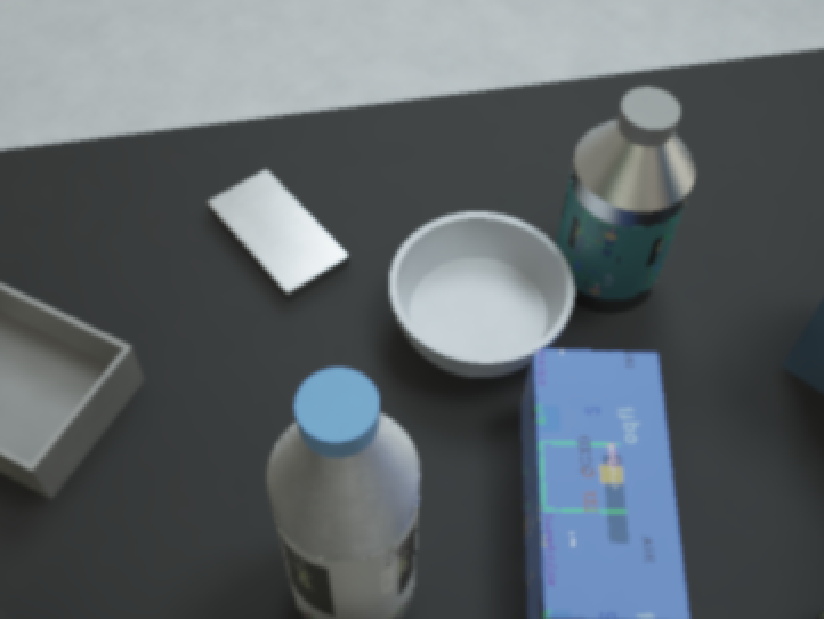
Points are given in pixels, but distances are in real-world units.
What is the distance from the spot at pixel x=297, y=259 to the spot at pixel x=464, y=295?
10 cm

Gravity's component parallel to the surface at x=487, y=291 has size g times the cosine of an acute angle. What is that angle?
90°

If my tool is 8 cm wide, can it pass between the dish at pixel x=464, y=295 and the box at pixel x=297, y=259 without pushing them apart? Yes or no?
No

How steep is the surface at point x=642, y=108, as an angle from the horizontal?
0°

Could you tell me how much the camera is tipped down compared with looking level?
56°

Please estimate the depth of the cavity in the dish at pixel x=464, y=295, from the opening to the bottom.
3 cm

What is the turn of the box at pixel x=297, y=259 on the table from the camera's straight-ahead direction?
40°

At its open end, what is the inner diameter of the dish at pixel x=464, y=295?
10 cm

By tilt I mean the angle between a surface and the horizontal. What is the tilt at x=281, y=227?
0°

